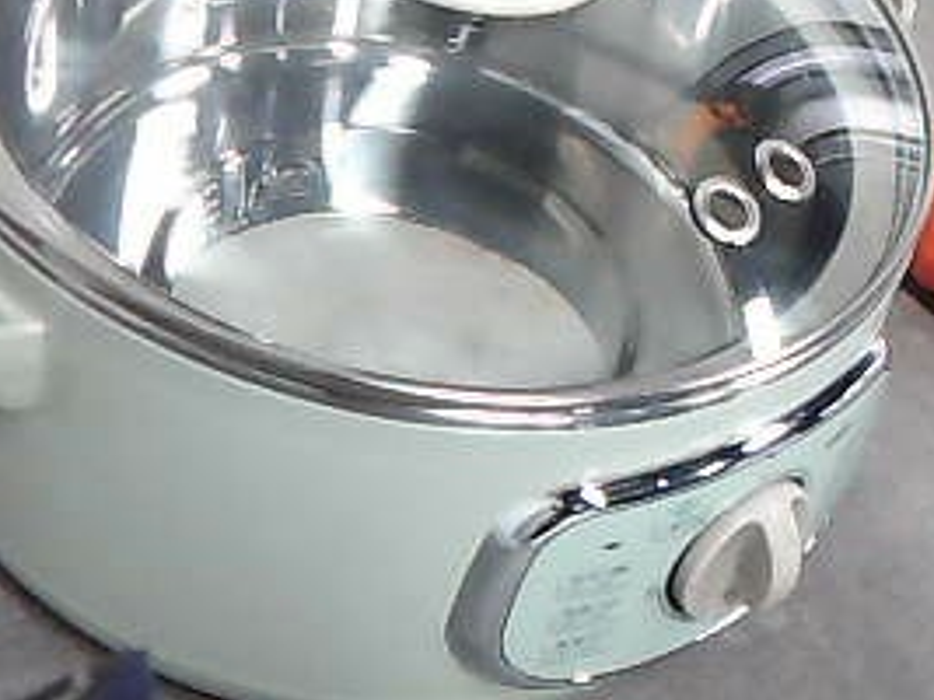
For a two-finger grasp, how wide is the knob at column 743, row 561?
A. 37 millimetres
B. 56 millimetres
A
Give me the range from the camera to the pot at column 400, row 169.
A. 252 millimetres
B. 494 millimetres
B
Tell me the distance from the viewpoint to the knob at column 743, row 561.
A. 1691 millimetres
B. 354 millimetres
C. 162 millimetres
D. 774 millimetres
B
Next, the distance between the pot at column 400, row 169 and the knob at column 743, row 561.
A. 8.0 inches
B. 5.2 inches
A
